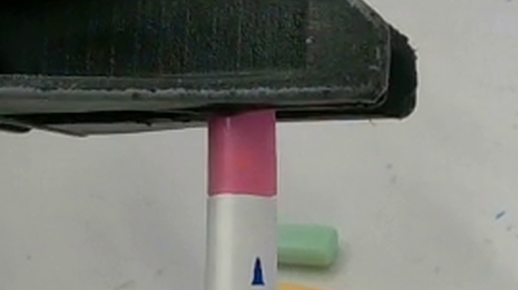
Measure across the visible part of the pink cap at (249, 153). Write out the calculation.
Real size ≈ 1.1 cm
Edge pixels: (209, 153), (276, 153)
Apparent size = 276 - 209 = 67 px
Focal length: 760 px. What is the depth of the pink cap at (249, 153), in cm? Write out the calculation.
Distance from the camera = focal length * real size / apparent size = 760 * 1.1 / 67 = 12.5 cm
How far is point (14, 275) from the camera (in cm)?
50.1
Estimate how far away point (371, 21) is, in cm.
11.0
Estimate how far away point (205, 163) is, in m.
0.514
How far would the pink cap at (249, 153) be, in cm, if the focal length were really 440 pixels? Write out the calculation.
Distance from the camera = focal length * real size / apparent size = 440 * 1.1 / 67 = 7.2 cm
